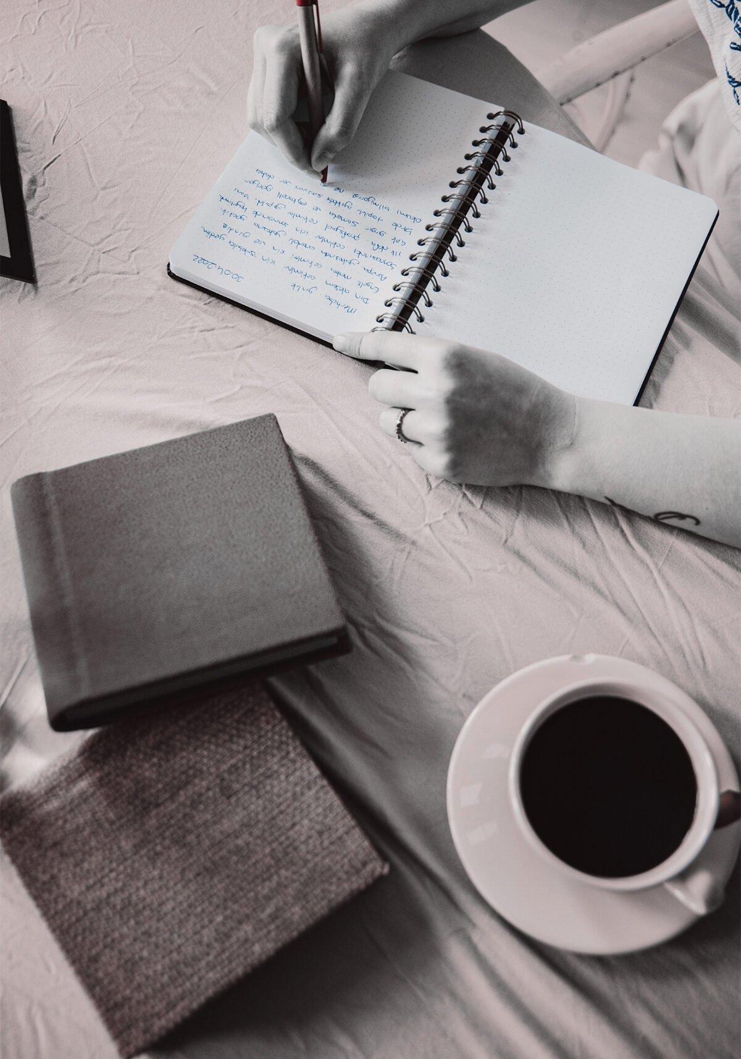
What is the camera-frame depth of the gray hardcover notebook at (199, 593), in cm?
48.0
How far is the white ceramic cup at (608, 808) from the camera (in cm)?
42.1
